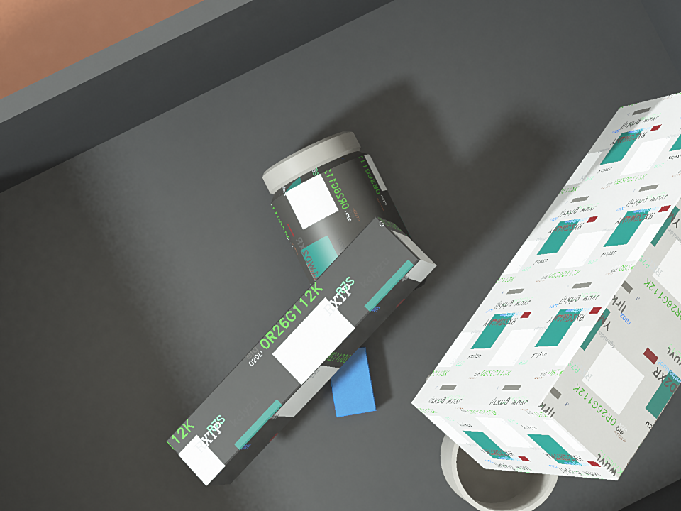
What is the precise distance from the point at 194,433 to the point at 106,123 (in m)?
0.207

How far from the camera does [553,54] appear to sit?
124.1 cm

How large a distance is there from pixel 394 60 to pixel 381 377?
0.215 metres

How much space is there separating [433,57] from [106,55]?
11.68 inches

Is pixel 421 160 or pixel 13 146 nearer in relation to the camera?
pixel 13 146

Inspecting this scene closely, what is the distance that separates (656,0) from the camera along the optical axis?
1.208 meters

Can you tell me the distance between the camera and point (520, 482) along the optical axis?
1.217 metres

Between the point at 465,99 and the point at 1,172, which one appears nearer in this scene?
the point at 1,172

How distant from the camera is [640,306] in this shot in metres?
0.959

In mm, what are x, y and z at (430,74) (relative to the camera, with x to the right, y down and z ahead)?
(61, -123, 1238)

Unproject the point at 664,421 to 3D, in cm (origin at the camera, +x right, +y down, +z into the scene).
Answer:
(21.8, 11.2, 122.6)

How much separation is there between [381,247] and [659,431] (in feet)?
0.830

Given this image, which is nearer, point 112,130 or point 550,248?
point 550,248

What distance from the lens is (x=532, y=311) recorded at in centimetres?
101.6

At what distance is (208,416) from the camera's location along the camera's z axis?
1.135 metres

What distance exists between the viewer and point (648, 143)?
105.6cm

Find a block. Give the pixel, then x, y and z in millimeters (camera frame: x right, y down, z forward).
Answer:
(353, 386), at (9, 87, 1207)

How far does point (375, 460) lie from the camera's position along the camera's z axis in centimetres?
122.0
